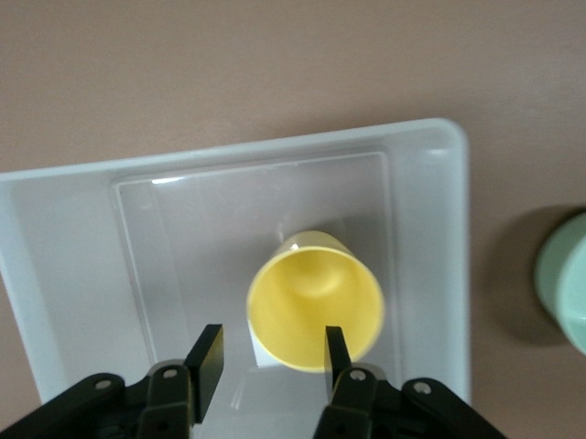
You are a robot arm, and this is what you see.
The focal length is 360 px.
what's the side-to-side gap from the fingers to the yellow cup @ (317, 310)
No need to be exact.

right 3 cm

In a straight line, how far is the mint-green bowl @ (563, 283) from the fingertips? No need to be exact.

21 cm

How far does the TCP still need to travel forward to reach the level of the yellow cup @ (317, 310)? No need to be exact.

11 cm

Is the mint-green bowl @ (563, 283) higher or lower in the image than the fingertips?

higher

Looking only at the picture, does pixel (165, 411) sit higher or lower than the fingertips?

lower

